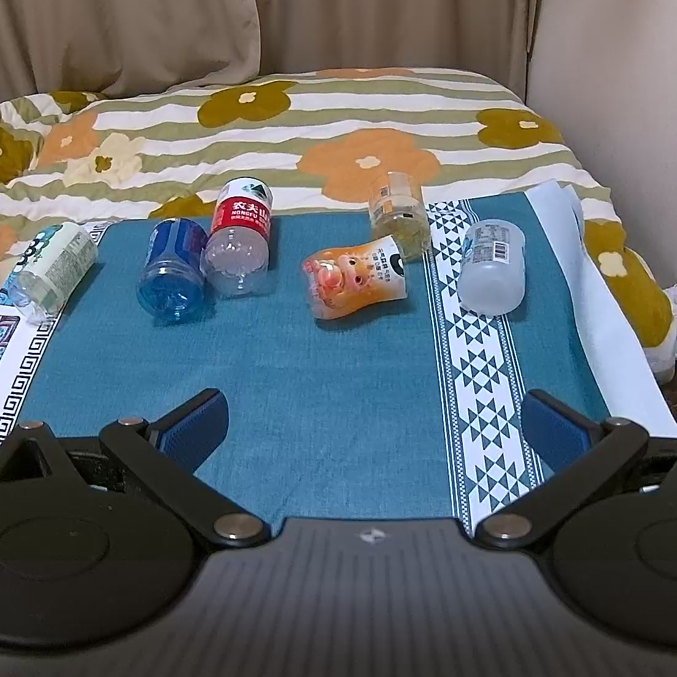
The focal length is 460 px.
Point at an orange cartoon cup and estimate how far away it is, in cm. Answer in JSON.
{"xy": [345, 280], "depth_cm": 37.4}
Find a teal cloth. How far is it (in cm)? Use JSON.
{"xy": [334, 407], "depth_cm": 34.8}
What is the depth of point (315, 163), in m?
0.93
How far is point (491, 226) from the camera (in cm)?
41.0
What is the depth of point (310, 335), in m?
0.40
